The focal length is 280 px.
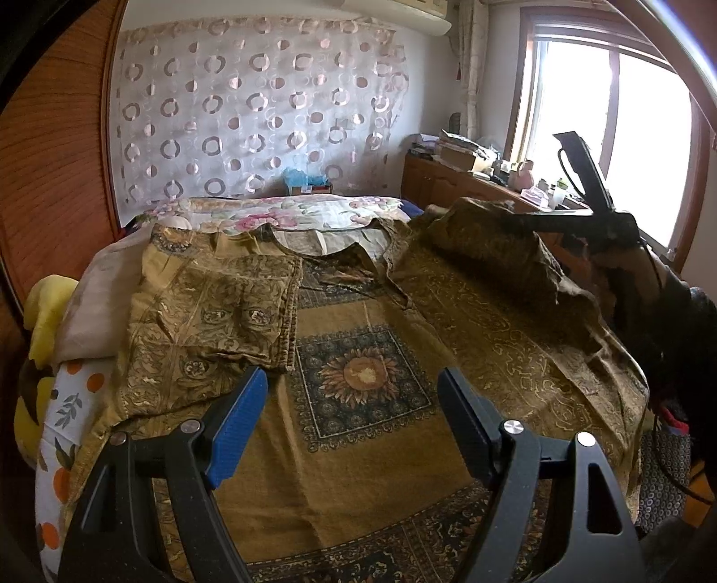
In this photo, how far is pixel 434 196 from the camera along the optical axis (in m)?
1.907

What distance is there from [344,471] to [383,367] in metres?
0.090

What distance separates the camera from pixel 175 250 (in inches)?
10.43

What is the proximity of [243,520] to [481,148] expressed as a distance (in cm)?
203.2

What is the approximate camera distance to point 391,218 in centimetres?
128.0

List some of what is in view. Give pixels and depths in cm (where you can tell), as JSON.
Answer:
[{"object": "neckline", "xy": [322, 242], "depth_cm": 37.5}, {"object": "bright window", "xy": [596, 130]}, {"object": "bed", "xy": [287, 211], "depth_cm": 119.4}, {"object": "square sunflower motif", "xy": [359, 376], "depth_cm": 19.9}, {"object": "cluttered wooden cabinet", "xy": [452, 179], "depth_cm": 169.5}]

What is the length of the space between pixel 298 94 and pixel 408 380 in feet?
6.723

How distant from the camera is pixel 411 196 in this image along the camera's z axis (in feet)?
7.090

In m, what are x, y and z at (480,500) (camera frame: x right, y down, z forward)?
(0.078, 0.119, 0.122)

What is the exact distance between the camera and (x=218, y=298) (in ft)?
0.773

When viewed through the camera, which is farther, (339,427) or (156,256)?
(156,256)

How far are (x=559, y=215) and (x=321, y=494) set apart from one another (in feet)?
0.904

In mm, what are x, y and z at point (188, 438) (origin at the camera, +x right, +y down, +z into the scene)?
(-47, 39, 63)

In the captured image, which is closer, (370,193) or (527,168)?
(527,168)

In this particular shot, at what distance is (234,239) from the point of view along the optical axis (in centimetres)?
34.9

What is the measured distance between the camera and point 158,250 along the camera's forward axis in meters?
0.244

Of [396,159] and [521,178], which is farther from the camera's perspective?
[396,159]

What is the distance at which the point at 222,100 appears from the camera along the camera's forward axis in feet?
4.424
